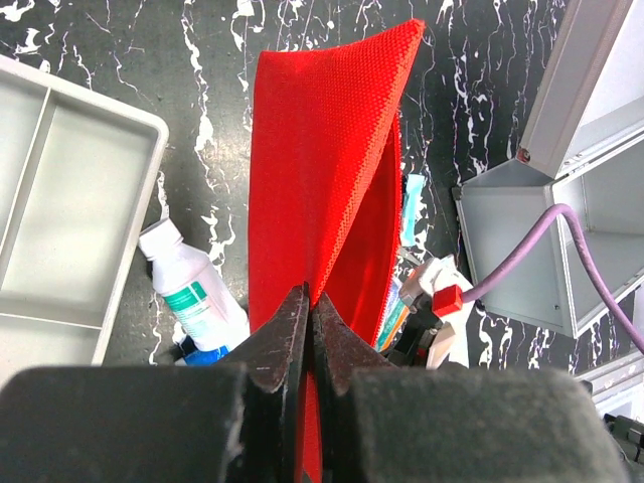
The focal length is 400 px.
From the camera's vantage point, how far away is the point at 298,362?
0.269 ft

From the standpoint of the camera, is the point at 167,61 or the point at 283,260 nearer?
the point at 283,260

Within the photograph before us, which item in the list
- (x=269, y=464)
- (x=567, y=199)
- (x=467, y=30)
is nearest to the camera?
(x=269, y=464)

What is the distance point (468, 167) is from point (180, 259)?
336mm

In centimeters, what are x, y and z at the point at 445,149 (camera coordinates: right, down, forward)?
(14.4, -10.4, 43.3)

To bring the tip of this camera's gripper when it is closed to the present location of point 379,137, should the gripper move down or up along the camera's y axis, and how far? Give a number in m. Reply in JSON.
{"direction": "up", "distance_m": 0.050}

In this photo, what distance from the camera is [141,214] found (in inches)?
10.50

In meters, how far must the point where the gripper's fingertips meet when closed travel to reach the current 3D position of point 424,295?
0.141

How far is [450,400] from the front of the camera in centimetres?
3.2

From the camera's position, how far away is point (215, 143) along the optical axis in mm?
317

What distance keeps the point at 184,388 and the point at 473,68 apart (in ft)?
1.622

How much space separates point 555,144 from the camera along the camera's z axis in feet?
1.047

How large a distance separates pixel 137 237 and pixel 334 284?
15.6 centimetres

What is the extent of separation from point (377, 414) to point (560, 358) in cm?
68.7

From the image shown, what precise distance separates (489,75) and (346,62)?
0.406 metres

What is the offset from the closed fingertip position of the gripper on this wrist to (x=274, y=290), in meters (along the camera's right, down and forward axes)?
(-0.015, 0.000, 0.012)

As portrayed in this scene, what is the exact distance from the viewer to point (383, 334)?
41.4cm

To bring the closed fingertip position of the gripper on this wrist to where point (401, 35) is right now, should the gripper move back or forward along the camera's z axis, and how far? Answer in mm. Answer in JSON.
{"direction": "back", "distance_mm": 40}

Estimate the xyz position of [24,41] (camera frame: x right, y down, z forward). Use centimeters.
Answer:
(-18.8, -13.2, 25.3)

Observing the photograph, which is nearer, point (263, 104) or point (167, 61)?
point (263, 104)

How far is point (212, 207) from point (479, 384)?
30.8 cm

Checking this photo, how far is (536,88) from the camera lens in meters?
0.492

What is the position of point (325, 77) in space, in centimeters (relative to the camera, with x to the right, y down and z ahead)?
(0.4, -5.5, 12.9)

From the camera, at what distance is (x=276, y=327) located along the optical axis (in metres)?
0.101

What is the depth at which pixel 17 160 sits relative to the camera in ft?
0.843

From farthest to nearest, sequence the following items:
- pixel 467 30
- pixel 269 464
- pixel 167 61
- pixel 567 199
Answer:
pixel 567 199 → pixel 467 30 → pixel 167 61 → pixel 269 464

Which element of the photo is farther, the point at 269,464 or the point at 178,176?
the point at 178,176
